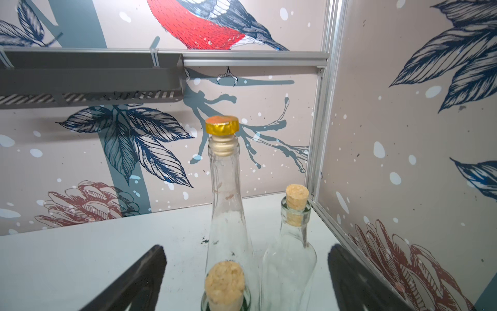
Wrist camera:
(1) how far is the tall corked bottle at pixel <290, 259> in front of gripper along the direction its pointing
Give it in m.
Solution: 0.058 m along the approach axis.
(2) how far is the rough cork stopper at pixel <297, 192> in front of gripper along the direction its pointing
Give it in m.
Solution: 0.075 m along the approach axis.
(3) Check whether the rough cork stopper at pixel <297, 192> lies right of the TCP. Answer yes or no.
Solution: yes
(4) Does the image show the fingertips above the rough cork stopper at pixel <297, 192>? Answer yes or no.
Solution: No.
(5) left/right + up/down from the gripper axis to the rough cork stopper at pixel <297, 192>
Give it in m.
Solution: To line the gripper up with the rough cork stopper at pixel <297, 192> in its own frame, it should move 0.048 m right and 0.020 m down.
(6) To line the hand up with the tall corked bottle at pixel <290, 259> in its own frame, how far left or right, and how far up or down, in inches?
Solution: The alignment correction needed for the tall corked bottle at pixel <290, 259> in gripper coordinates is 1.8 in right and 3.6 in down.
